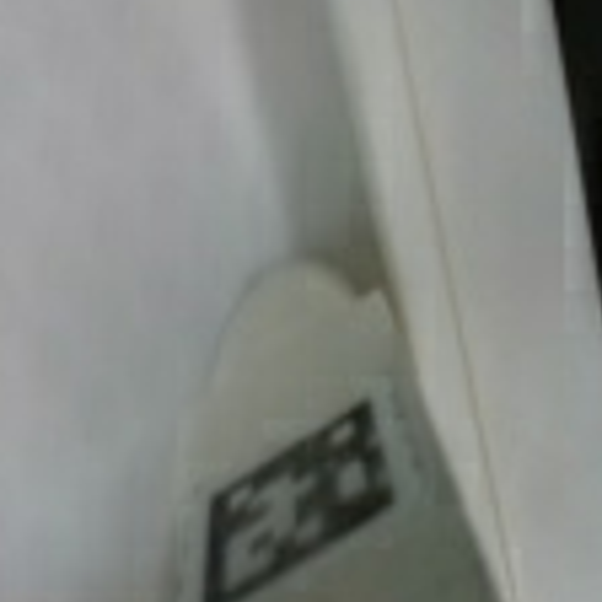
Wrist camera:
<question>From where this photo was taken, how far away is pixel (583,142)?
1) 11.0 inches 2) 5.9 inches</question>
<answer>2) 5.9 inches</answer>
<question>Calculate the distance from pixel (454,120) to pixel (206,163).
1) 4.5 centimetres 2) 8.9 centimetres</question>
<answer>1) 4.5 centimetres</answer>
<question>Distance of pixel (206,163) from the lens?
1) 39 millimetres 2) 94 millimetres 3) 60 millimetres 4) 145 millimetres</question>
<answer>4) 145 millimetres</answer>
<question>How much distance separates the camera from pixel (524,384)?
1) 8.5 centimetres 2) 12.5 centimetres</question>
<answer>2) 12.5 centimetres</answer>
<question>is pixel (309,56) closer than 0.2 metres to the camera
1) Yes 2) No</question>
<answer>1) Yes</answer>
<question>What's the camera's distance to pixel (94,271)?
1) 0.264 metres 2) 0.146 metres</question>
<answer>2) 0.146 metres</answer>
